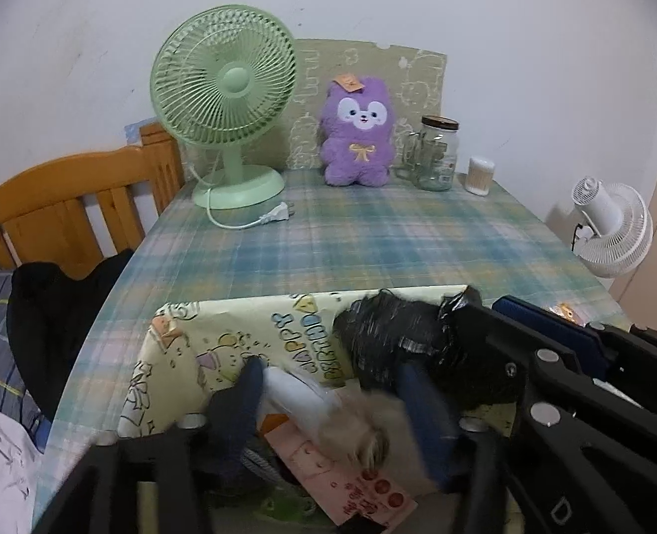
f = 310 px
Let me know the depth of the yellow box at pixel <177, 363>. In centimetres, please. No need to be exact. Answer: I'd estimate 16 centimetres.
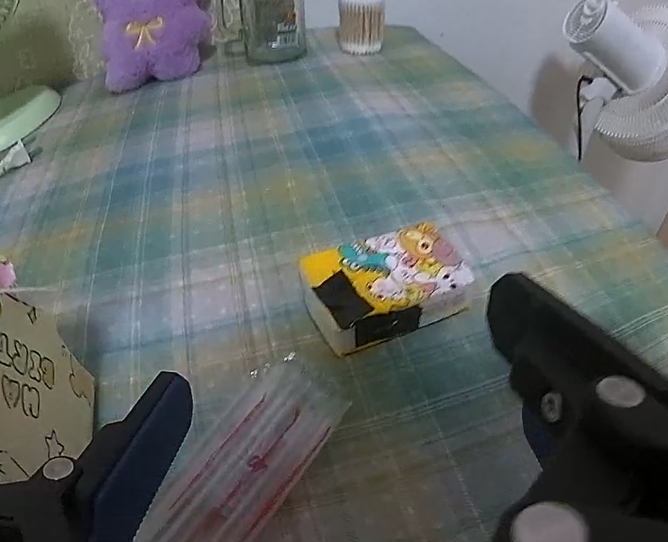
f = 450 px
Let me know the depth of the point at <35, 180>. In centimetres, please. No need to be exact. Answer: I'd estimate 34 centimetres.
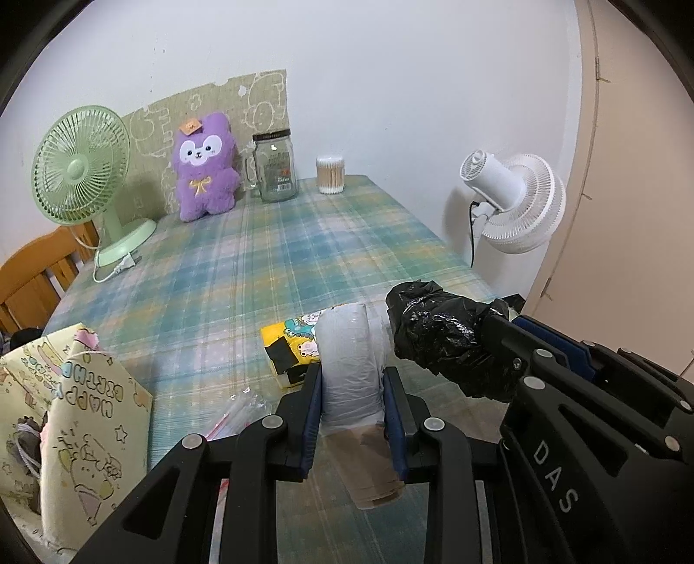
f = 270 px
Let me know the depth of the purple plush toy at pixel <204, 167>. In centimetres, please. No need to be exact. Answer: I'd estimate 40 centimetres.
